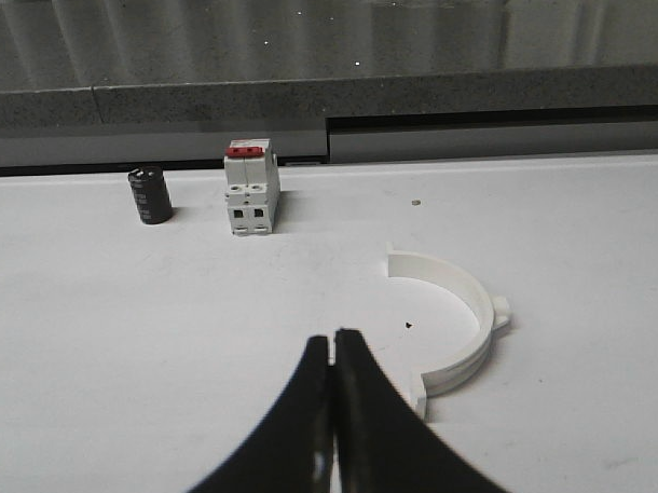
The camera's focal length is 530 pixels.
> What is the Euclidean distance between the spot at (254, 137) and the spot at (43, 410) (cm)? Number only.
34.0
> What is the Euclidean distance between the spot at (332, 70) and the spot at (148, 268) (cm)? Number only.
26.3
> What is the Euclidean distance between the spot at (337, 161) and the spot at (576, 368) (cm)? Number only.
33.8
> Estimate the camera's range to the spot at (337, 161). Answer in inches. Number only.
22.9
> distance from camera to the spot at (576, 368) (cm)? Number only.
32.4
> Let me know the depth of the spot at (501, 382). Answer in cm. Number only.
31.8
